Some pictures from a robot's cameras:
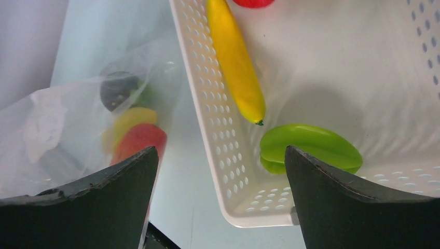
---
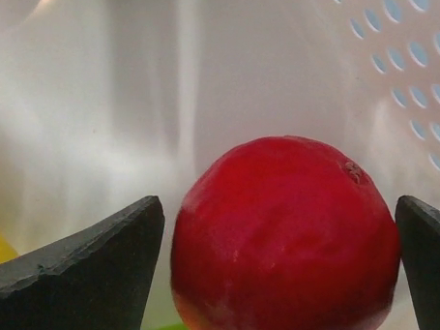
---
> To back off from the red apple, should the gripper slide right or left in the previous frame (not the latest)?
Right
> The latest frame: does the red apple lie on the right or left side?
Right
